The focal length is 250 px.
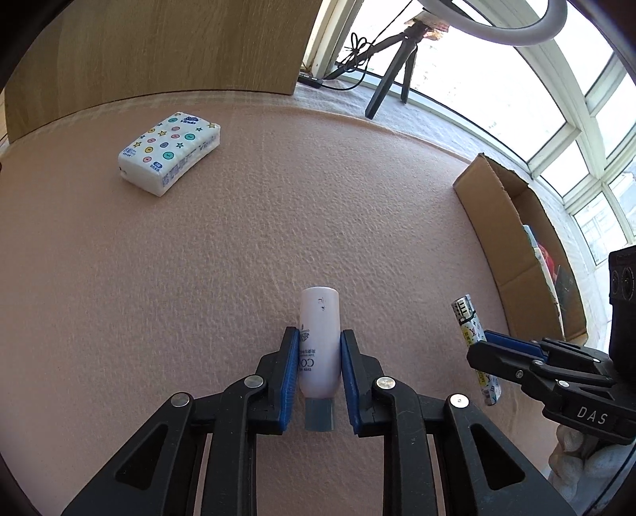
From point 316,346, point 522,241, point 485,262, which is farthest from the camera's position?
point 485,262

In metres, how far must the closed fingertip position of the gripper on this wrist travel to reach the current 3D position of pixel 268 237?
0.072

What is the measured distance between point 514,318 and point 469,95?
22.93 inches

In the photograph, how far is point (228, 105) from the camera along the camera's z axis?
8.53 inches

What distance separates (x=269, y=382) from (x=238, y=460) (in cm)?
3.6

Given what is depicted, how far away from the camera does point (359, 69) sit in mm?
362

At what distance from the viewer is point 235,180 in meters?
0.173

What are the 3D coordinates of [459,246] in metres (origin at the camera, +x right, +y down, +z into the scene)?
(0.145, -0.025, 0.222)

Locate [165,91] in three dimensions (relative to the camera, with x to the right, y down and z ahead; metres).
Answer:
(-0.202, -0.236, 0.206)

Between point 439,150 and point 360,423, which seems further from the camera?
point 439,150

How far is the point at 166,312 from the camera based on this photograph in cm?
11.8

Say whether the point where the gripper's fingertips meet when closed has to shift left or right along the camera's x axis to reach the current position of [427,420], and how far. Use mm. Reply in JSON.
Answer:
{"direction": "right", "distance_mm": 34}

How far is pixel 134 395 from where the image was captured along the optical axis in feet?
0.298

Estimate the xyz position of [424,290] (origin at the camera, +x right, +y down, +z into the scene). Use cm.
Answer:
(8.3, 1.6, 18.0)

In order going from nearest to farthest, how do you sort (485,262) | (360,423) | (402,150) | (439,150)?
(360,423)
(485,262)
(402,150)
(439,150)

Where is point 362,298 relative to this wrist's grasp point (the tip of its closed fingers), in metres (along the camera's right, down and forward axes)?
(0.029, -0.016, 0.030)

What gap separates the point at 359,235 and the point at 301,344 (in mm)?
103

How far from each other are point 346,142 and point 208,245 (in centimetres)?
18.8

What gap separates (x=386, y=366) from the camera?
144 mm

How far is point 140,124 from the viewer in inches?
6.86

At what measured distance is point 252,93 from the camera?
25.0 cm

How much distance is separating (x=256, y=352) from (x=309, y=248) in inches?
3.02

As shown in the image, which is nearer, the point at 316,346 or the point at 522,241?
the point at 316,346

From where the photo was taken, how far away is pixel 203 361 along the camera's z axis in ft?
0.372

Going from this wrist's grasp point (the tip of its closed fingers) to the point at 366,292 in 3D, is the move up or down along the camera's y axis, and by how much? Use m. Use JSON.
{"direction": "up", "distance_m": 0.020}

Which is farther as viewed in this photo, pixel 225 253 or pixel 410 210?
pixel 410 210

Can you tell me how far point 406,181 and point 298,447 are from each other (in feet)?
0.846
